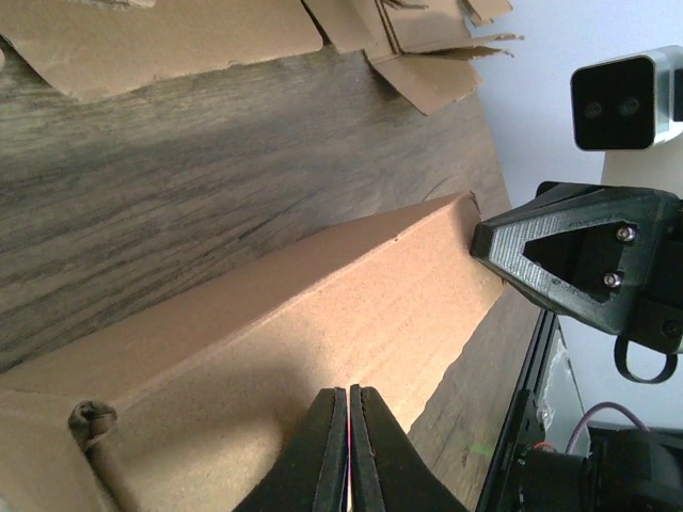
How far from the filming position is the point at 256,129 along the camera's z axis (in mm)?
220

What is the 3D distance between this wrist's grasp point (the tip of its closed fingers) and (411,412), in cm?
3.6

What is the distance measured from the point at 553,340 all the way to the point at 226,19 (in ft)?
1.94

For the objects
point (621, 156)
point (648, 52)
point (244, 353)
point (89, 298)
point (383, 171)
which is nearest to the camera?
point (244, 353)

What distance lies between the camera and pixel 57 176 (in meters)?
0.14

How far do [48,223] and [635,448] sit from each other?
435 millimetres

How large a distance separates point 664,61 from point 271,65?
189 millimetres

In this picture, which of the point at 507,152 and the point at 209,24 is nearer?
the point at 209,24

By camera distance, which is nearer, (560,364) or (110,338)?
(110,338)

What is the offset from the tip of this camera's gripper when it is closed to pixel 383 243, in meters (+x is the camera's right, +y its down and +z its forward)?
(0.011, -0.040, 0.036)

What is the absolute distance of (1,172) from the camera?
13.2 centimetres

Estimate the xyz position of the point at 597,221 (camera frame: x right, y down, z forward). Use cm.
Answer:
(10.7, -1.6, 17.7)

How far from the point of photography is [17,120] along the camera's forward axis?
0.14 meters

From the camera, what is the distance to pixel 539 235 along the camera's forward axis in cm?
17.6

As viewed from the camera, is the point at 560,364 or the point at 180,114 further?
the point at 560,364

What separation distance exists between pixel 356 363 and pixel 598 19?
54.5 centimetres

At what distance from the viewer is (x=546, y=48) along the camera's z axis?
0.50 meters

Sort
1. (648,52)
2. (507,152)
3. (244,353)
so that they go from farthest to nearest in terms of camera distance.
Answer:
(507,152)
(648,52)
(244,353)

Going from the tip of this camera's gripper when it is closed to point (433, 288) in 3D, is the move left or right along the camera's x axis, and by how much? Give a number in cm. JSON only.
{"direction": "right", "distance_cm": 3.0}

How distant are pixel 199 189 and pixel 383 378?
0.12m

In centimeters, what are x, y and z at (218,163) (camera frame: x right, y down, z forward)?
(-6.1, -4.6, 19.8)

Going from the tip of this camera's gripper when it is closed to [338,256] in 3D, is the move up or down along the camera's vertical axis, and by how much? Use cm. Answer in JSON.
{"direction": "up", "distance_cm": 3.6}

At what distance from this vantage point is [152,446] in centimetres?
6.7

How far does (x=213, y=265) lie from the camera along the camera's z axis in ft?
0.62

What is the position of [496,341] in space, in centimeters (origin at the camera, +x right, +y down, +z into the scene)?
(16.1, 8.8, 44.4)

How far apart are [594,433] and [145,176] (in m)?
0.72

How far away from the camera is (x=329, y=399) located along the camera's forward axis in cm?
8.4
